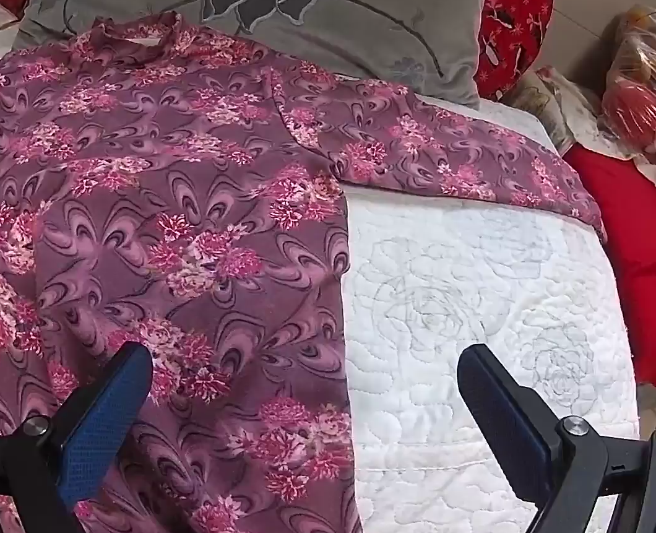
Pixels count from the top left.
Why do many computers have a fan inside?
A fan moves air over the hot parts to keep them from overheating.
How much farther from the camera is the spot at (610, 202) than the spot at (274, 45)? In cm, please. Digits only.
10.6
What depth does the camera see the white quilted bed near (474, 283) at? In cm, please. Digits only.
28.6
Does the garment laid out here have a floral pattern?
Yes, it does.
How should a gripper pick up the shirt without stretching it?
Pinch a fold of the fabric gently and lift it slowly so it doesn't snag or pull.
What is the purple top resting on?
The purple top is lying on a white quilted cover.
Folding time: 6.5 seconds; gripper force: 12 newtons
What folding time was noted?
6.5 seconds
